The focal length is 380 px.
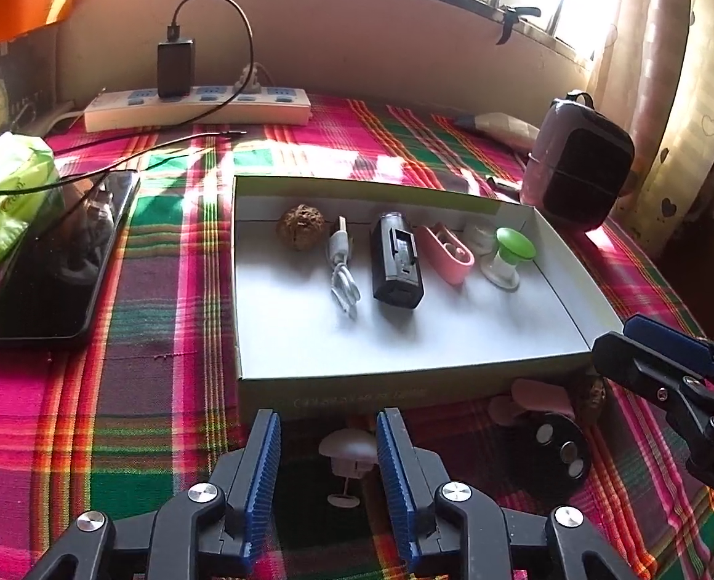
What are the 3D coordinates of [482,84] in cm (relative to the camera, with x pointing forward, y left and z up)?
(57.7, -22.7, 36.6)

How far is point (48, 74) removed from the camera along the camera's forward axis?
331 millimetres

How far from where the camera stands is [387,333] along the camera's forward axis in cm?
20.3

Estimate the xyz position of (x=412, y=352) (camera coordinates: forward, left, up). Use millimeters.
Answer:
(198, -29, -33)

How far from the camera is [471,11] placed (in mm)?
478

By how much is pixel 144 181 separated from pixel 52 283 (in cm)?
12.6

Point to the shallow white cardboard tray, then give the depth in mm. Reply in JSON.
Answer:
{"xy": [414, 388], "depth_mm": 155}

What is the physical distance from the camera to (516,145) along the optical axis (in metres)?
0.513

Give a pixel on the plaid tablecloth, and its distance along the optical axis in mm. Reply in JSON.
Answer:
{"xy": [19, 446], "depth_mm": 106}

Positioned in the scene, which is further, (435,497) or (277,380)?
(277,380)

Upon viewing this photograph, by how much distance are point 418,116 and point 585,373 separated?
1.520 feet

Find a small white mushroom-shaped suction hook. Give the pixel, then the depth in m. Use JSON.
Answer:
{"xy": [347, 453], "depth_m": 0.130}

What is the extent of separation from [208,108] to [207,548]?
40.1cm

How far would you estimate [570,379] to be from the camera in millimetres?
191

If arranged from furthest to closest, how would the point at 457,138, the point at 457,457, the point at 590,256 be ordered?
1. the point at 457,138
2. the point at 590,256
3. the point at 457,457

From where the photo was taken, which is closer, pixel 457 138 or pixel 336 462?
pixel 336 462

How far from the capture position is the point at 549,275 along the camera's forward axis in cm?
28.1

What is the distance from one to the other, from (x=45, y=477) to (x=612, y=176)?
496 millimetres

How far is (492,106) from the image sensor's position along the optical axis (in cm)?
60.9

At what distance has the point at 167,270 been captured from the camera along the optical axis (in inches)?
7.90
